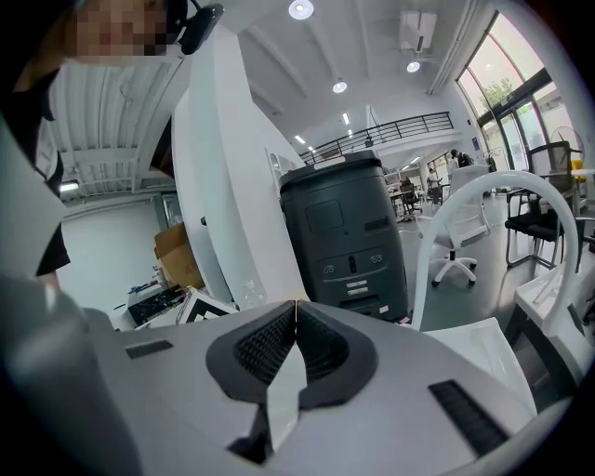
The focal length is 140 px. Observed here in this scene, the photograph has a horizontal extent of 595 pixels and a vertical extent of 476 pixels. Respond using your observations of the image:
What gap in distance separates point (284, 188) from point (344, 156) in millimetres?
290

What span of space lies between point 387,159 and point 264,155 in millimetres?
5764

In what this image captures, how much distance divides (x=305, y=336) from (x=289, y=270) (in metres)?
0.492

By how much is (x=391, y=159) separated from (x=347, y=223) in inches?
228.03

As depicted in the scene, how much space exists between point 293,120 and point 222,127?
5.800 m

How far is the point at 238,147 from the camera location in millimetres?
425

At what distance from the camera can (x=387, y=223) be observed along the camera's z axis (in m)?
0.569

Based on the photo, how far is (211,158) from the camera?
393 mm

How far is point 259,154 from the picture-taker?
0.530 m

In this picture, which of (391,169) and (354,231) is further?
(391,169)

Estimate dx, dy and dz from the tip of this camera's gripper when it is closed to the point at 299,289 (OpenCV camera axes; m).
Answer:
(0.011, 0.195, 0.501)

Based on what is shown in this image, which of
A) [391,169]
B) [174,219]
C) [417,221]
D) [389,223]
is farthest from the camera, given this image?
[391,169]

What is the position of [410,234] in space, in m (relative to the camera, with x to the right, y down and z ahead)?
(2.210, 0.005, 2.365)

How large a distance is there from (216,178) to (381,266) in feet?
2.495

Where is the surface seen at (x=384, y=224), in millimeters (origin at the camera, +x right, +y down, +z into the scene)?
(380, -44, 569)

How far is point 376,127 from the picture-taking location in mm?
4066

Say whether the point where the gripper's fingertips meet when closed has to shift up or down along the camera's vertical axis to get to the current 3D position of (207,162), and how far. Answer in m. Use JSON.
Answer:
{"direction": "up", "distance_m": 0.302}

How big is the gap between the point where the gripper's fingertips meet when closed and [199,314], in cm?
12.1

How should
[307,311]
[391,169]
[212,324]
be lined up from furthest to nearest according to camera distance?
[391,169]
[307,311]
[212,324]

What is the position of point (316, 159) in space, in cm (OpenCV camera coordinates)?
(73.4, -312.2, 542.1)

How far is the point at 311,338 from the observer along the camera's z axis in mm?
80

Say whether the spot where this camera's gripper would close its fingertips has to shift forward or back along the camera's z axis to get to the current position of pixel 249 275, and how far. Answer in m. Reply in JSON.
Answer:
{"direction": "forward", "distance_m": 0.329}

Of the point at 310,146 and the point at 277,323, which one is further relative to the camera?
the point at 310,146

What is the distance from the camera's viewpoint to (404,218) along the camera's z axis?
3463mm

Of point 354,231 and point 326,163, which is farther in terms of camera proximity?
point 354,231

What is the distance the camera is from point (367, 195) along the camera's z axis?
562 mm

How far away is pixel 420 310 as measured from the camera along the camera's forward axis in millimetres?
151
